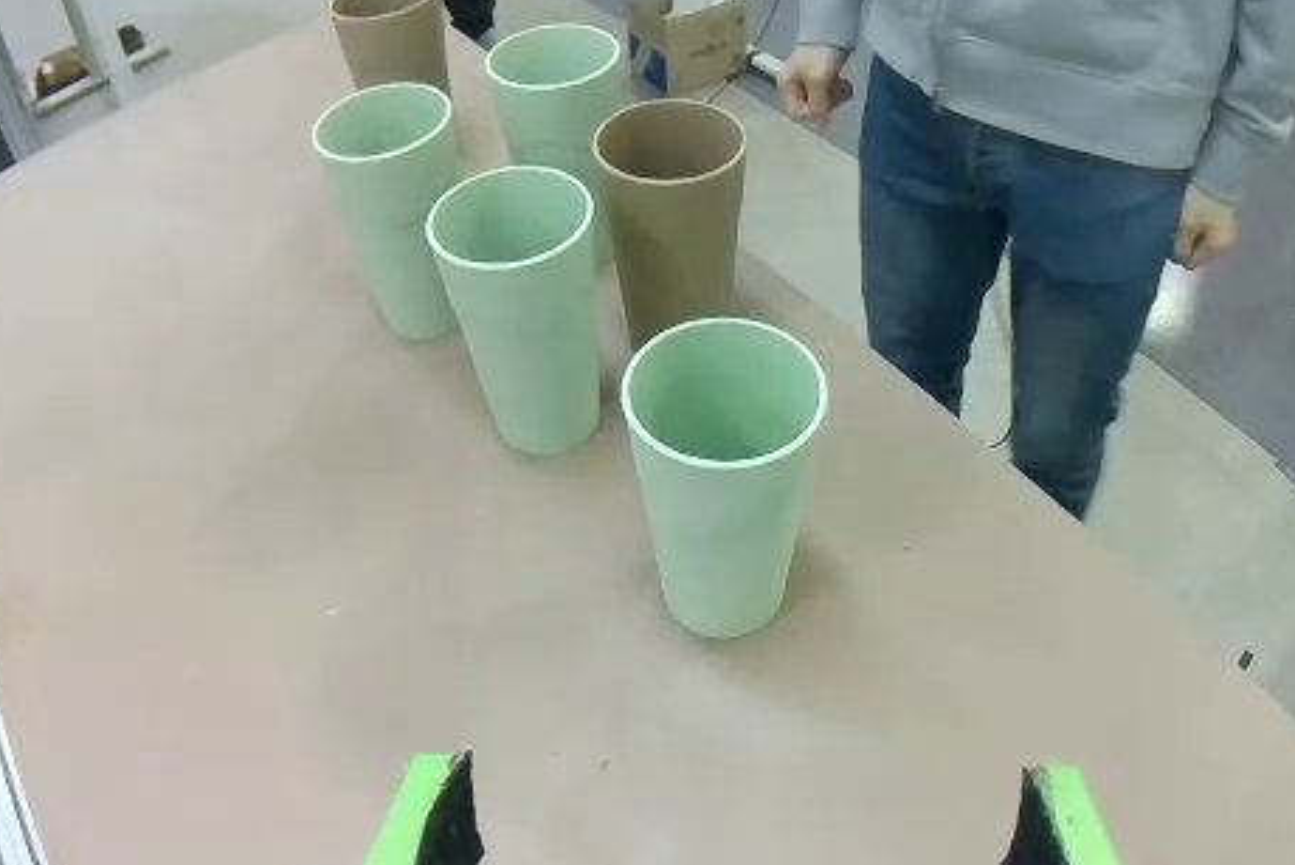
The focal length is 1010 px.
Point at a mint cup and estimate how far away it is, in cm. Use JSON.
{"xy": [556, 77], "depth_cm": 65.8}
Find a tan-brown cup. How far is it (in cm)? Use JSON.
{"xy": [387, 15], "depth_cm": 68.1}
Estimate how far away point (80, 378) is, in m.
0.687
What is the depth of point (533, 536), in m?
0.585
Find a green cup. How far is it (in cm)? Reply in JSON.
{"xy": [724, 395], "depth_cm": 48.5}
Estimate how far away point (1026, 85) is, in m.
0.749
